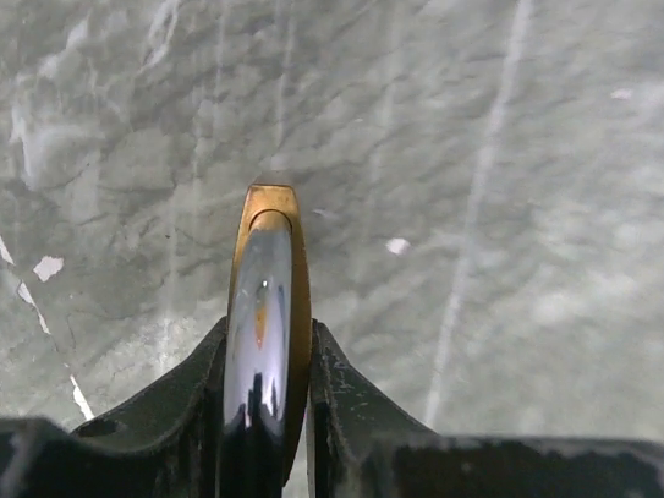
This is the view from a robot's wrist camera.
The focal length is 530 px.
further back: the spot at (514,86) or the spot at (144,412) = spot at (514,86)
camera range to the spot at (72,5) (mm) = 133
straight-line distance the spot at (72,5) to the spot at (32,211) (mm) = 56
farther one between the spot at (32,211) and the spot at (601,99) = spot at (601,99)
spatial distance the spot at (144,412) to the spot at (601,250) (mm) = 195
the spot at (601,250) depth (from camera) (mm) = 215
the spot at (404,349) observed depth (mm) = 201
